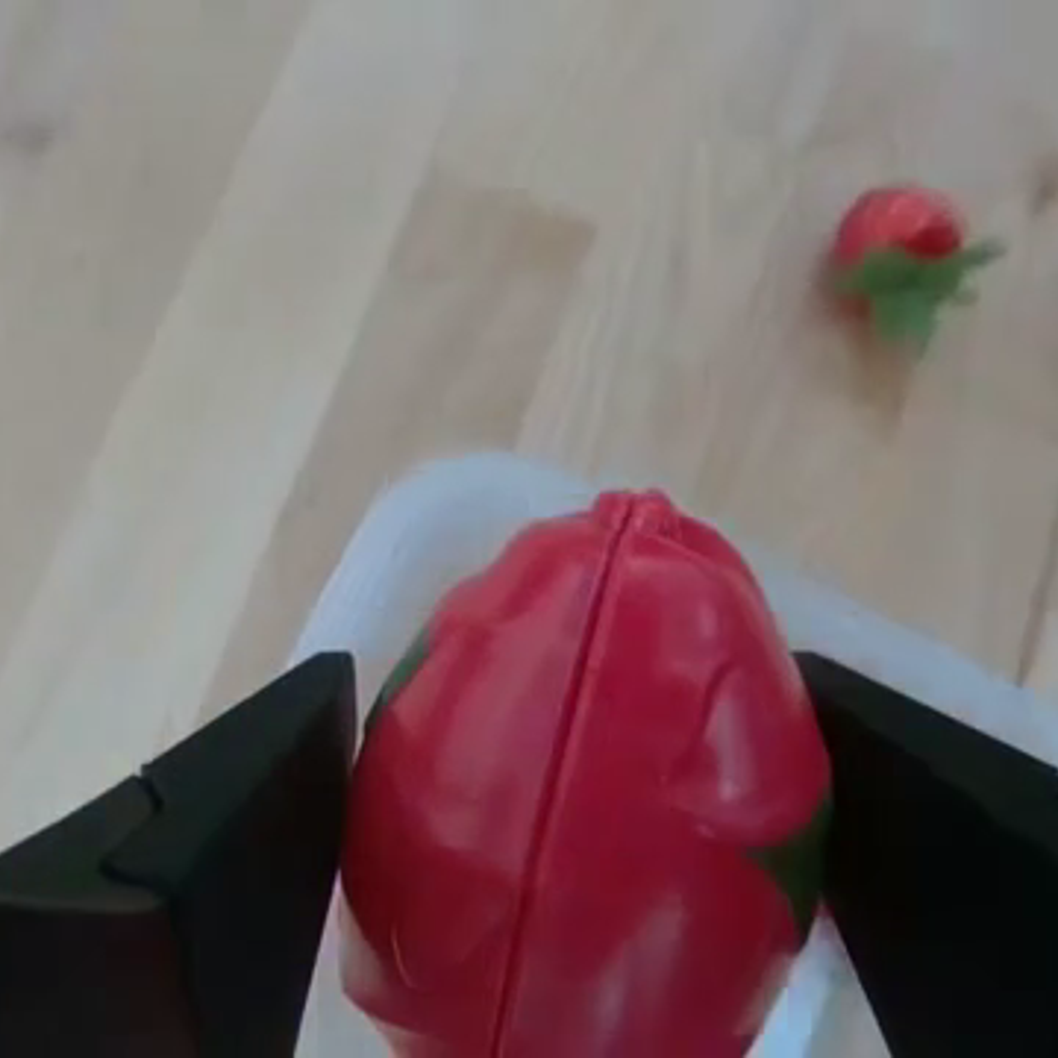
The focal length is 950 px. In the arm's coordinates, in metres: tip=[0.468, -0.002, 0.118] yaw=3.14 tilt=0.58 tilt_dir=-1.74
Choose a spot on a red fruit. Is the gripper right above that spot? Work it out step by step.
Red fruit: pixel (586, 777)
Where the gripper would land: (577, 703)
Gap right in the image ≈ -0.005 m
Gap up in the image ≈ -0.007 m
Image right, in the arm's axes = (cos(yaw), sin(yaw)) = (cos(3.14), sin(3.14)) = (-1.000, 0.002)
Image up, in the arm's axes = (-sin(yaw), cos(yaw)) = (-0.002, -1.000)
Move = gap right * image right + gap up * image up = -0.005 * (-1.000, 0.002) + (-0.007) * (-0.002, -1.000) = (0.005, 0.007) m
Goal = tip + move = (0.468, -0.002) + (0.005, 0.007) = (0.473, 0.005) m
Distance to move = sqrt(0.005^2 + 0.007^2) = 0.009 m
Lined up (within 0.02 m)? 0.009 < 0.02, so yes
